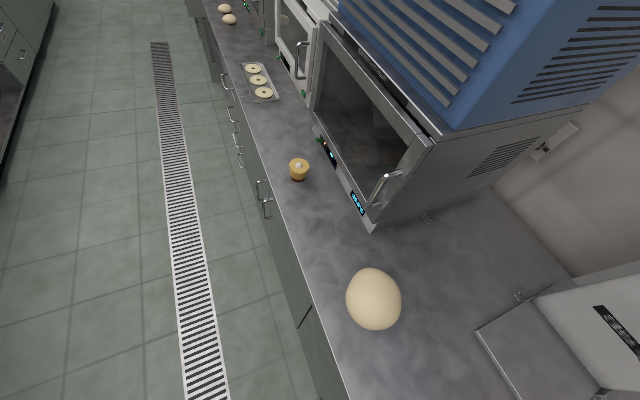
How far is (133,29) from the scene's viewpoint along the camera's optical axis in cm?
263.1

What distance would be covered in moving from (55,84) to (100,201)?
137.7 cm

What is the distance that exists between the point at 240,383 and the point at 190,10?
8.050 ft

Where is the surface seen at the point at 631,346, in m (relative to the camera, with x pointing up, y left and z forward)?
(-0.281, -0.597, 0.460)

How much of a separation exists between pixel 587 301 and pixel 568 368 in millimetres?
167

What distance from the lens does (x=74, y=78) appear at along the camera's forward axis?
207.5 centimetres

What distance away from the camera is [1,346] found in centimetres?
106.9

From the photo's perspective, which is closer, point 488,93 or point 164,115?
point 488,93

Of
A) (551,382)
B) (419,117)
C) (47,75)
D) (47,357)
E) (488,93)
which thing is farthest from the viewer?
(47,75)

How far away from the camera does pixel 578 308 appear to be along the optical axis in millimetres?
523

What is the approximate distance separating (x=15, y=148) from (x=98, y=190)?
702mm

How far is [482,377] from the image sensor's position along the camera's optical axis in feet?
1.69

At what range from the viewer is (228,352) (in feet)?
3.85

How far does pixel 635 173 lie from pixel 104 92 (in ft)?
10.05

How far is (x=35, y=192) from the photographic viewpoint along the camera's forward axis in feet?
4.84

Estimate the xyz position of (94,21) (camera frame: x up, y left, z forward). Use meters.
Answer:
(1.941, 2.452, 2.607)

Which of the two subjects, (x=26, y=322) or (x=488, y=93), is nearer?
(x=488, y=93)

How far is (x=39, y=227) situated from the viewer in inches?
53.80

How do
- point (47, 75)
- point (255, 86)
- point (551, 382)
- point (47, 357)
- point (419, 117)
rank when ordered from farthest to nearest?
point (47, 75) → point (47, 357) → point (255, 86) → point (551, 382) → point (419, 117)

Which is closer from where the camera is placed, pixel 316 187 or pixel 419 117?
pixel 419 117

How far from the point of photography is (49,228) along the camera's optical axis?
137.1 cm

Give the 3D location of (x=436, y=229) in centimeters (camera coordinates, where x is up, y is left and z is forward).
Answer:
(-8.7, -34.4, 70.8)

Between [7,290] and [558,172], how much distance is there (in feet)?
7.61
